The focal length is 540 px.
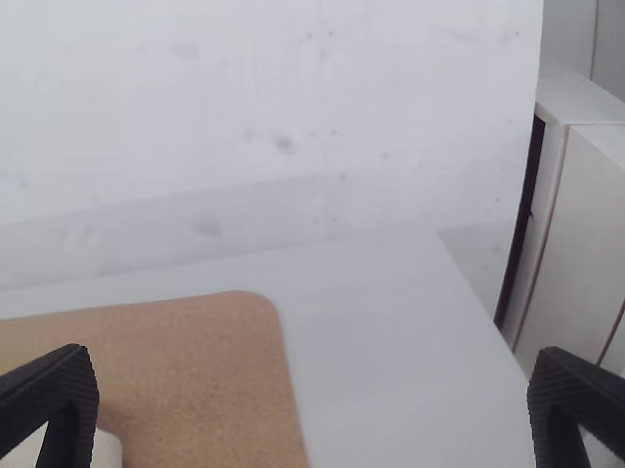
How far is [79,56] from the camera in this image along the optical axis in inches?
17.87

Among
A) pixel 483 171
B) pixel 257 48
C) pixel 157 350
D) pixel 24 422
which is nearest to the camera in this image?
pixel 24 422

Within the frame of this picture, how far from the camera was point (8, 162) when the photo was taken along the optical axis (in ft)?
1.631

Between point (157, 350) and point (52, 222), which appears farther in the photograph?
point (52, 222)

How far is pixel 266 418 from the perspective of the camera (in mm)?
370

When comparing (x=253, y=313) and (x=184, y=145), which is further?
(x=184, y=145)

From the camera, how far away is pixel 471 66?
22.35 inches

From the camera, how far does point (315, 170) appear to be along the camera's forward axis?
609mm

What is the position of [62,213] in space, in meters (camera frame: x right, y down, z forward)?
(-0.296, -0.038, 0.554)

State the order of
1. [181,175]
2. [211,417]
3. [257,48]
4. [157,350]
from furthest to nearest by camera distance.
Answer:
[181,175], [257,48], [157,350], [211,417]

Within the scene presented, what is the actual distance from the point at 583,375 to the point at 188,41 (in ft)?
1.608

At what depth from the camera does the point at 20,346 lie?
1.401ft

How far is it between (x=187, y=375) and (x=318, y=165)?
0.298 metres

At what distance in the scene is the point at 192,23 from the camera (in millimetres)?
468

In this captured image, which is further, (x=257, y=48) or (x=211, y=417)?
(x=257, y=48)

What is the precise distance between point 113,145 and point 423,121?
34.9 centimetres

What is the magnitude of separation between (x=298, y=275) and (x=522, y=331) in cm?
65.0

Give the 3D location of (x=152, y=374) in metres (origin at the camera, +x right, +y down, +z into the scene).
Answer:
(-0.134, 0.104, 0.405)

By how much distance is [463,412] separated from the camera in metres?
0.363

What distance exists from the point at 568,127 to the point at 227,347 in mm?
587

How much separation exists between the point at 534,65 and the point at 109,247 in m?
0.564

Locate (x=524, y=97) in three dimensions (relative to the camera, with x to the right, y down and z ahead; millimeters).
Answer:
(260, -189, 612)

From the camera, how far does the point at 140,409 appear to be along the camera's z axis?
37.6 cm
